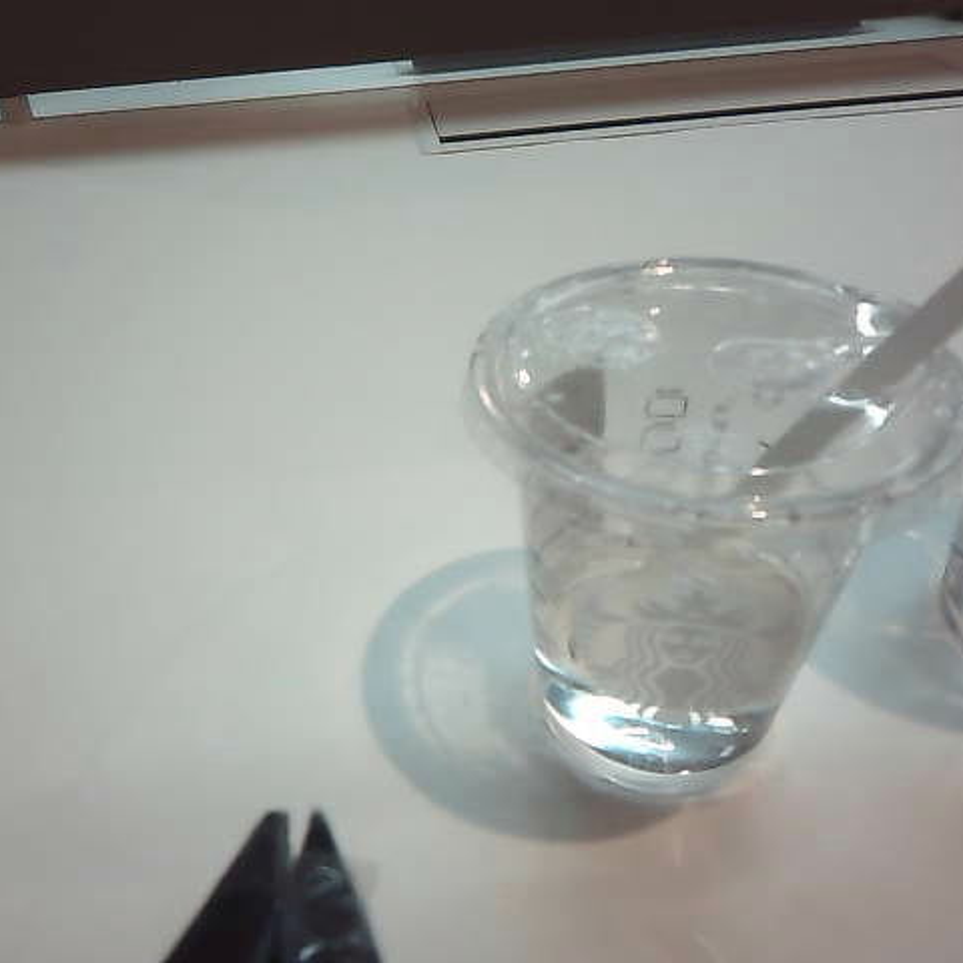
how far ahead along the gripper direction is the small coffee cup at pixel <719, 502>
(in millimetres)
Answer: 73
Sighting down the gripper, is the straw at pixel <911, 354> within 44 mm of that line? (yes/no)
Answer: No
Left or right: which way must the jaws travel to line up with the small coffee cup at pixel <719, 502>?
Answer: right
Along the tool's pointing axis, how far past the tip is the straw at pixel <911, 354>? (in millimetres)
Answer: 91
